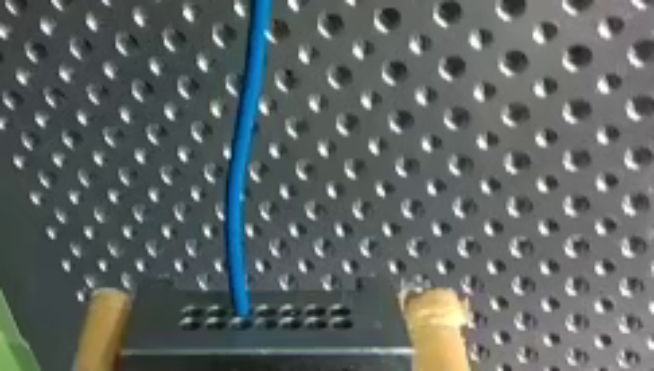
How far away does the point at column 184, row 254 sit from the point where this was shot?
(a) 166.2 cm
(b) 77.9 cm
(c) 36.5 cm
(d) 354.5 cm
(c)

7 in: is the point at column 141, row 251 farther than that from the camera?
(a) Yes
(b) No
(a)

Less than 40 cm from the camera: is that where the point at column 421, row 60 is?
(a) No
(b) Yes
(b)

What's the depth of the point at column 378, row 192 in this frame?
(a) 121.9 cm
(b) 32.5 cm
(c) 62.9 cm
(b)

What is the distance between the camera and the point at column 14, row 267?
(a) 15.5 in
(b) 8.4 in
(a)

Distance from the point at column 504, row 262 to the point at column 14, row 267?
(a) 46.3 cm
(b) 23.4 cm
(b)

